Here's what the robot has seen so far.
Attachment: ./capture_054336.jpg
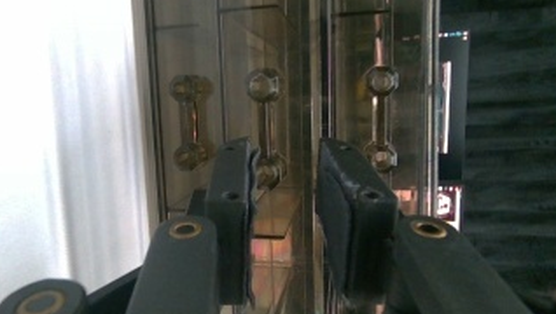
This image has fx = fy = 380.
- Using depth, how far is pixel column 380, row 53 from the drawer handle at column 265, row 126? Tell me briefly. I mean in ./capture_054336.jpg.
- Looks like 4.2 centimetres.
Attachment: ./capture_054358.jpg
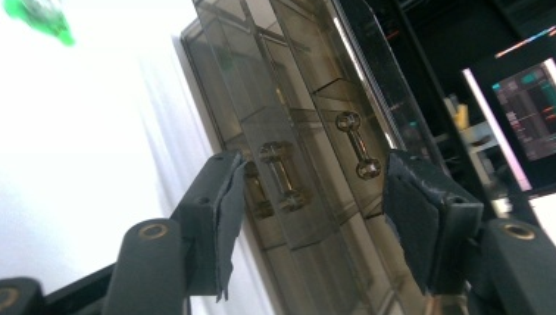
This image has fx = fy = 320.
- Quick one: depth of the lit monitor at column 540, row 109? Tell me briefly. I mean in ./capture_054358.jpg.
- I'd say 136.7 centimetres.
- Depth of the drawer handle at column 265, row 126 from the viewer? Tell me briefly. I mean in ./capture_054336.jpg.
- 12.2 centimetres, roughly.
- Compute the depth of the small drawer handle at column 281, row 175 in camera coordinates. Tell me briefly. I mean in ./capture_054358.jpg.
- About 17.1 centimetres.
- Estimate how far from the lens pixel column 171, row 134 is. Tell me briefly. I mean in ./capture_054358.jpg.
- It's about 18.1 centimetres away.
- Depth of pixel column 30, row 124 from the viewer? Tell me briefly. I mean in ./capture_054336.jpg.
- I'd estimate 8.9 centimetres.
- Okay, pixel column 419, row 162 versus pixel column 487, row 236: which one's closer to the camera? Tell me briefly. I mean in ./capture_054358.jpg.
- Pixel column 487, row 236, I think.
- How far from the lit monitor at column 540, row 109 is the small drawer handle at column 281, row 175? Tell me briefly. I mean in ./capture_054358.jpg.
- Around 167.9 centimetres, point to point.
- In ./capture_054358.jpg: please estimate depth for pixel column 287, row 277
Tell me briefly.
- Somewhere near 18.9 centimetres.
